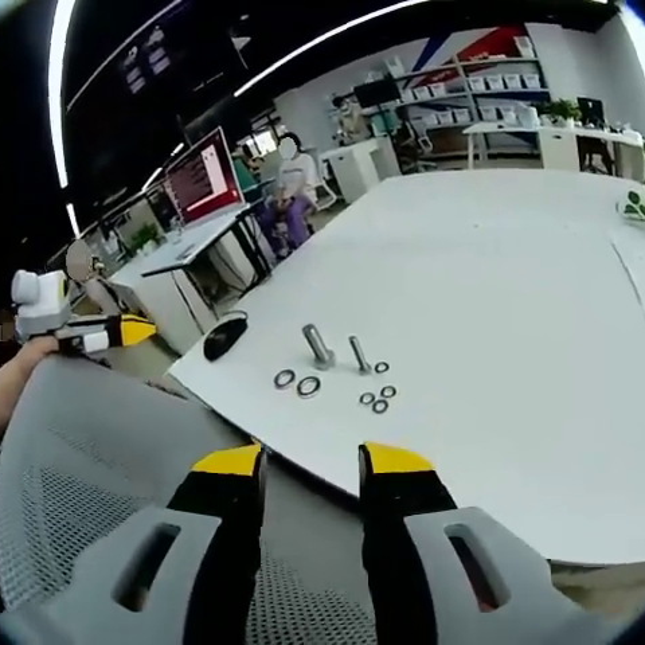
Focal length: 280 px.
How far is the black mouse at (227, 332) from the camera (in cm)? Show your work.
Real span ≈ 11.3 cm
Edges: (205, 355), (244, 316)
Span in pixels = √((244 − 205)² + (355 − 316)²) = 55 px
Depth = focal length × real span ÷ span in pixels = 280 × 11.3 ÷ 55 = 57.5 cm
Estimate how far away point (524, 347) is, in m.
0.266
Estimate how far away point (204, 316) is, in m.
2.390
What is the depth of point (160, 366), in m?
2.478
